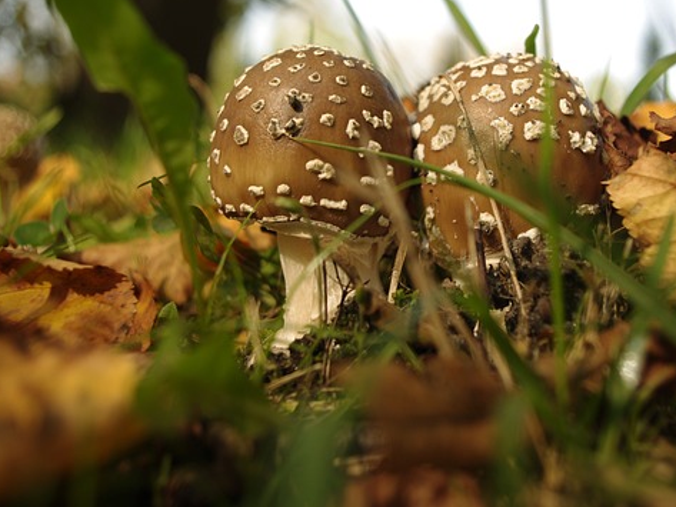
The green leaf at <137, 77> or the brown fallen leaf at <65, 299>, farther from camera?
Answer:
My answer is the brown fallen leaf.
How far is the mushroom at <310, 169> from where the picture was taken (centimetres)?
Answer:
The depth is 32.9 cm.
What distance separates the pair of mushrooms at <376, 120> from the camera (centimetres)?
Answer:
Roughly 33.6 cm.
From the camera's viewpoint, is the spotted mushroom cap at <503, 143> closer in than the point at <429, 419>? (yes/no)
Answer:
no
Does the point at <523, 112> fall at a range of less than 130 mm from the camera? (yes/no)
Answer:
no
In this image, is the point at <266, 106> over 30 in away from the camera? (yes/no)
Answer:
no
